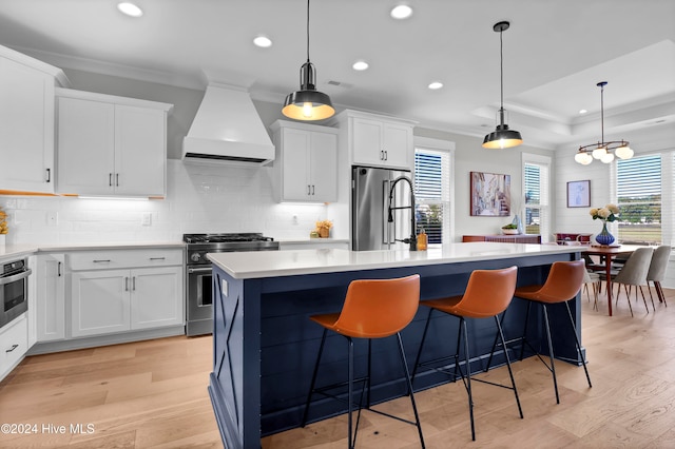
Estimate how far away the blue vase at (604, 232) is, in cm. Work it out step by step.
Opposite edges: (607, 223), (596, 242)
Physical span ≈ 30.5 cm
Span in the image = √((607 - 596)² + (242 - 223)²) = 22 px
Focal length ≈ 370 px
Distance from the camera = focal length · physical span / span in the image = 370 · 30.5 / 22 = 513.0 cm
